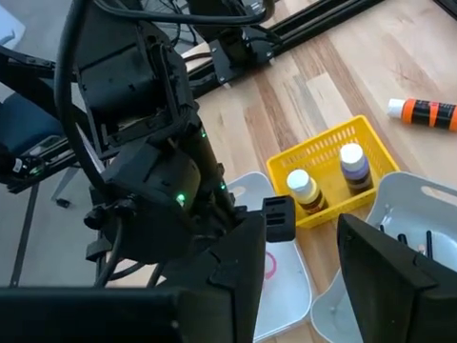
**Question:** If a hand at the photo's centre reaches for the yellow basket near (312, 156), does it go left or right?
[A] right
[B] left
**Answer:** [A]

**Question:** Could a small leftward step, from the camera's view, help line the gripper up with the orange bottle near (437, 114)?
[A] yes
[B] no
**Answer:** [B]

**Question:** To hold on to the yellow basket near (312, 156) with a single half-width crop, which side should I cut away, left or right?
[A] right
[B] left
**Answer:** [B]

